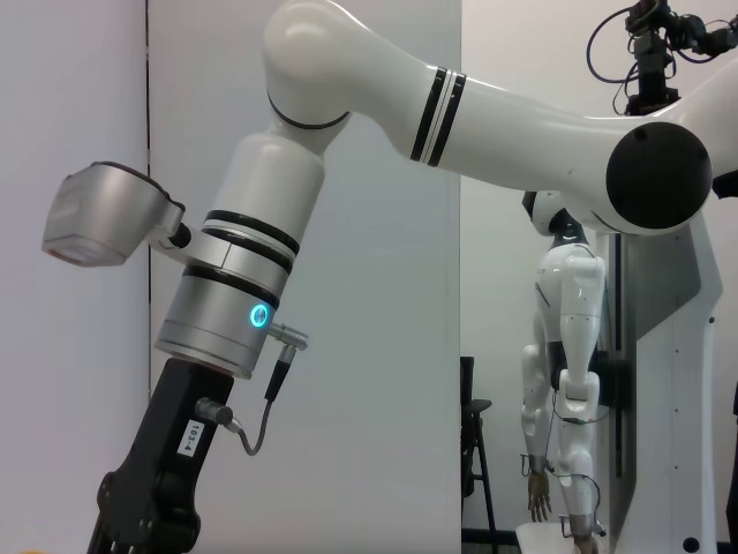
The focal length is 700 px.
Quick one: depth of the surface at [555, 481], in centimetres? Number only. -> 240.9
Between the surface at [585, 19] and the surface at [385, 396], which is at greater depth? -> surface at [585, 19]
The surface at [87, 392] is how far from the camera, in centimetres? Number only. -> 78.2
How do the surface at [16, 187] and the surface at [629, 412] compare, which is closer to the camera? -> surface at [16, 187]
